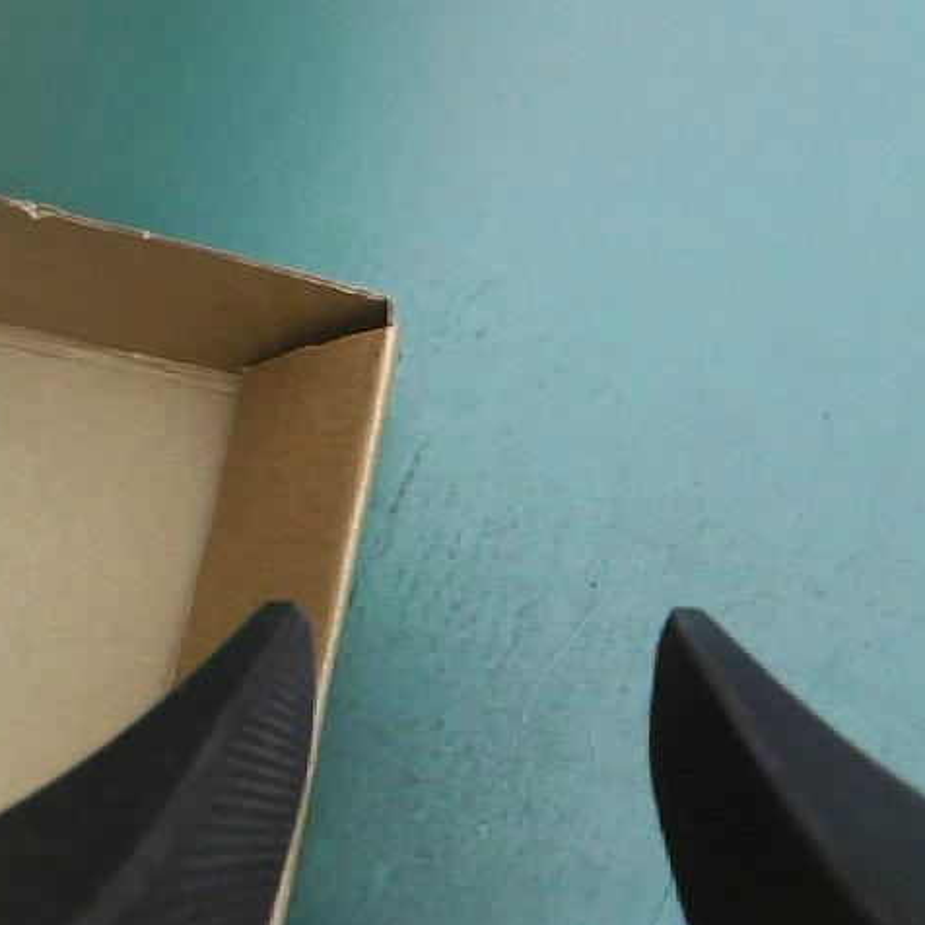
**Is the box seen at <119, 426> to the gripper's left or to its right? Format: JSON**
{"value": "left"}

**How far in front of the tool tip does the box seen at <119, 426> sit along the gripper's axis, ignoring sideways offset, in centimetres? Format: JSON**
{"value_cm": 21.4}

